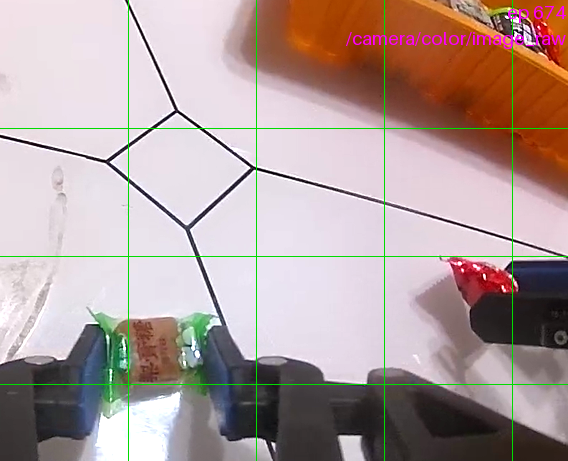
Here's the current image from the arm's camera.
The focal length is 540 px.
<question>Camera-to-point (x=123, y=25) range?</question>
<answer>261 mm</answer>
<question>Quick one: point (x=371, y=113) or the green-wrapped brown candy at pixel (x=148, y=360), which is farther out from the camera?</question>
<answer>Point (x=371, y=113)</answer>
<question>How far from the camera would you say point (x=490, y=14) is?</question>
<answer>373 mm</answer>
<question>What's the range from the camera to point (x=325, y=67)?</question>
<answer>290 mm</answer>
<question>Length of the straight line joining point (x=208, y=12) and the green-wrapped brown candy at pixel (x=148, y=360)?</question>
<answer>215 mm</answer>
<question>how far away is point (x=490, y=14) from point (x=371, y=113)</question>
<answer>183 mm</answer>
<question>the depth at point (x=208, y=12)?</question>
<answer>288 mm</answer>
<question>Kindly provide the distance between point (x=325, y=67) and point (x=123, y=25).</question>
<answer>113 mm</answer>
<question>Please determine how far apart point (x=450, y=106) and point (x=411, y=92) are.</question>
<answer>26 mm</answer>
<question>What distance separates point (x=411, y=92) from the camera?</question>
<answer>303 mm</answer>
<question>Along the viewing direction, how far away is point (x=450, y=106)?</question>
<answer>304 mm</answer>
